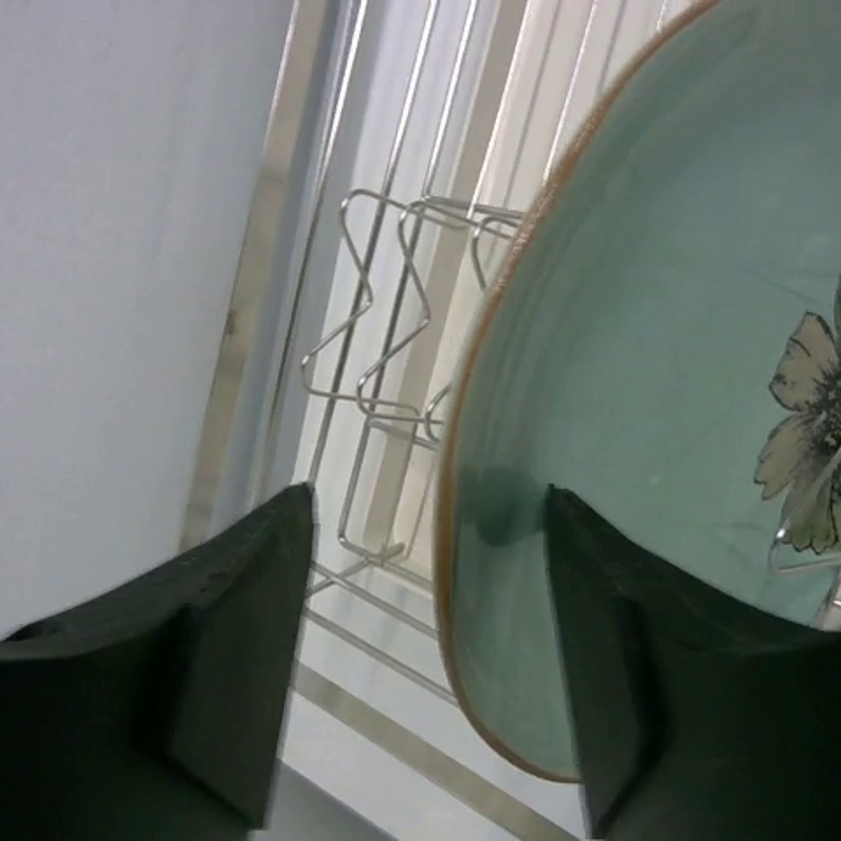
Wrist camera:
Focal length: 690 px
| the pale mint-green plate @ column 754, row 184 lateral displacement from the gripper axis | Right: 2.9 inches |
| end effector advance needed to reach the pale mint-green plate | 2.2 inches |
